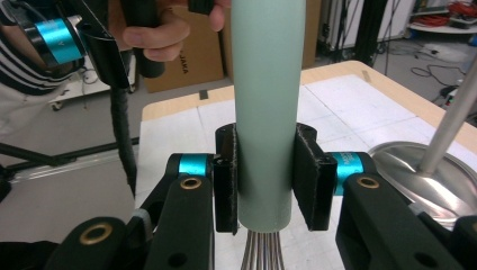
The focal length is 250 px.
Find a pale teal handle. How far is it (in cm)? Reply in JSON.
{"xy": [267, 19], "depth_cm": 7.3}
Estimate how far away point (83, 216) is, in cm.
114.8
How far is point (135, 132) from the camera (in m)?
1.655
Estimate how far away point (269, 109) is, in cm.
8.4
